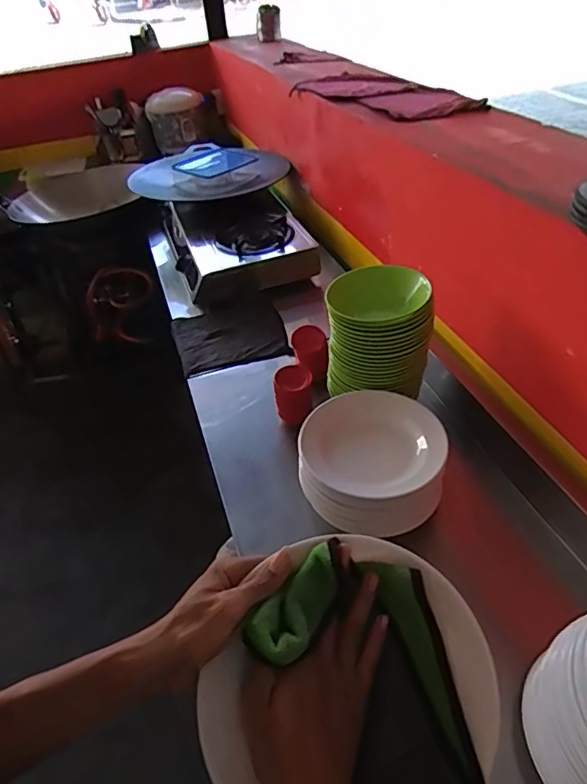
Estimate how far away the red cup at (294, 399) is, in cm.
98.3
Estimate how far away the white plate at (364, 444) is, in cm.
80.0
